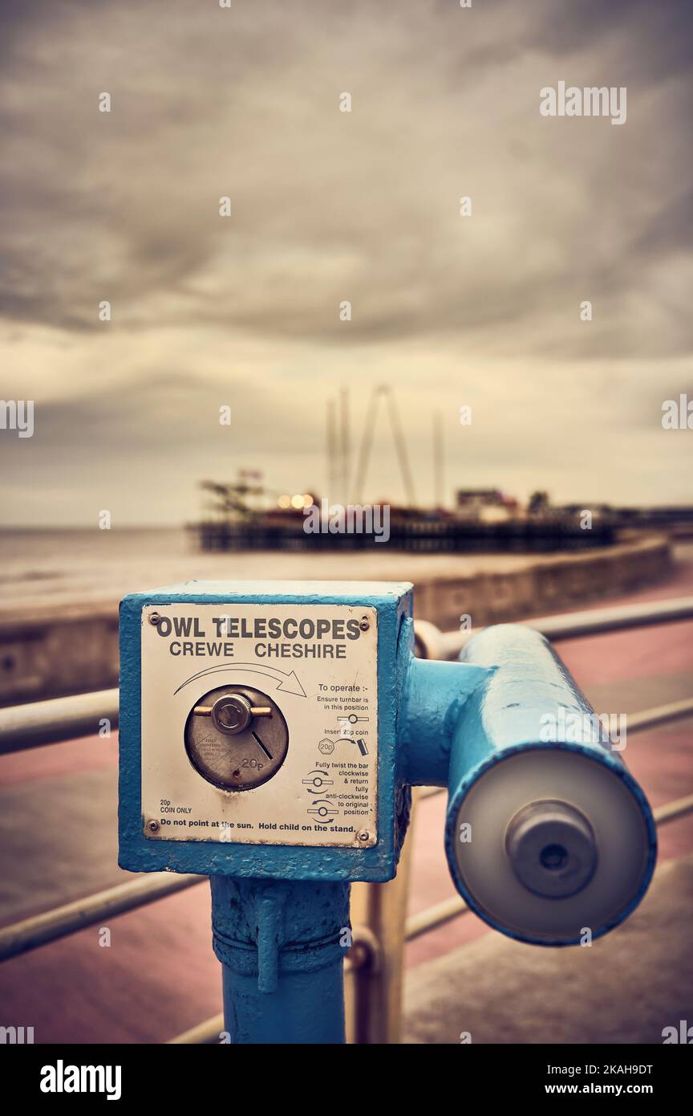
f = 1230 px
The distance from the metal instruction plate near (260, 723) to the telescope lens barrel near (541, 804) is nineteen centimetres.
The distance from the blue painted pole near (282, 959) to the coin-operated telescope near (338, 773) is fifteen centimetres.
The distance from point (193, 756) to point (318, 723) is eight centimetres.
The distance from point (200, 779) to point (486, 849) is twenty centimetres.
